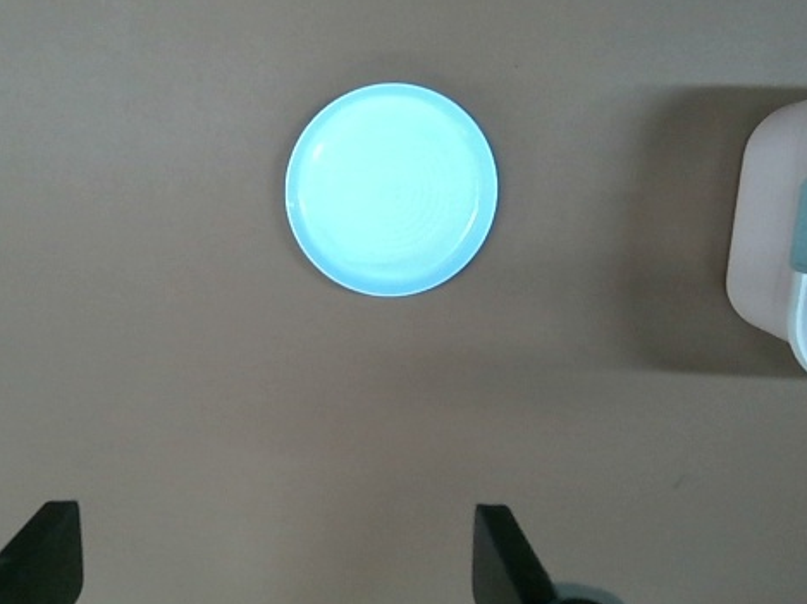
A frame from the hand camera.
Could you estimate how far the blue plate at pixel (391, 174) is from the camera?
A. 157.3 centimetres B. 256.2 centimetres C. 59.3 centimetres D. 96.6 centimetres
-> C.
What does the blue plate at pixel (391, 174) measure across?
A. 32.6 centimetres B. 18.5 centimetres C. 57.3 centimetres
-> B.
